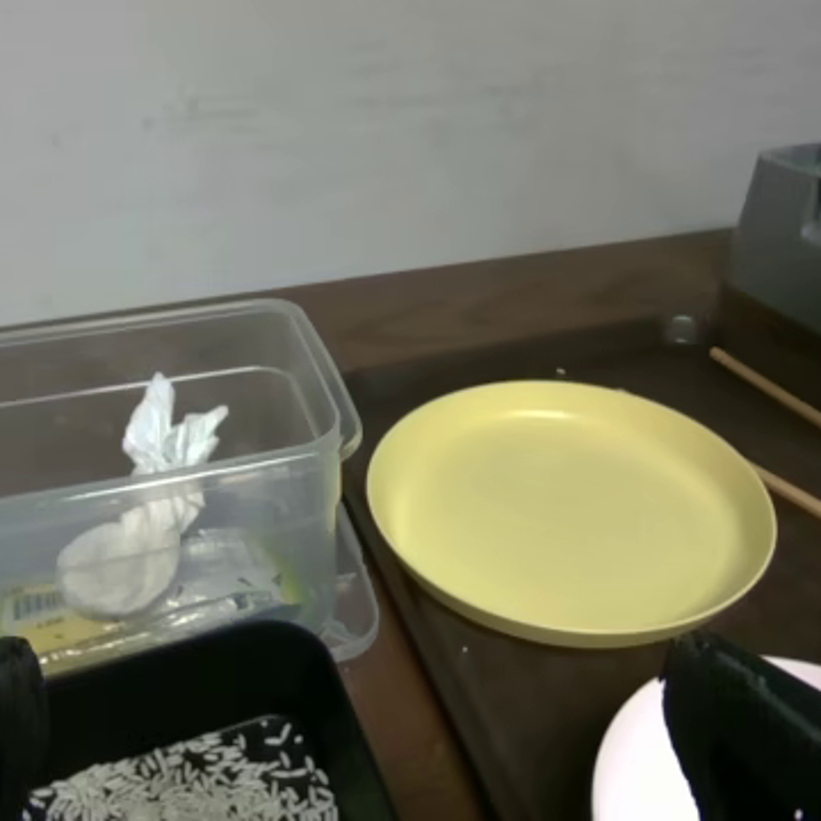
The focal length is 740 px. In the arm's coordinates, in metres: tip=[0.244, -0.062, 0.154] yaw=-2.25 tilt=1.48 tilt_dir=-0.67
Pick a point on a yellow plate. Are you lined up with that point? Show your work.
Yellow plate: pixel (575, 514)
Going straight down, the gripper lands: below the picture
Error right in the picture ≈ 0.106 m
Error up in the picture ≈ 0.216 m
Picture right, in the arm's axes = (cos(yaw), sin(yaw)) = (cos(-2.25), sin(-2.25)) = (-0.628, -0.778)
Picture up, in the arm's axes = (-sin(yaw), cos(yaw)) = (0.778, -0.628)
Move = error right × picture right + error up × picture up = 0.106 × (-0.628, -0.778) + 0.216 × (0.778, -0.628) = (0.101, -0.218) m
New position = tip + move = (0.244, -0.062) + (0.101, -0.218) = (0.345, -0.280) m
Length of the move = √(0.101² + (-0.218)²) = 0.240 m
Lined up (within 0.02 m)? 0.240 ≥ 0.02, so no
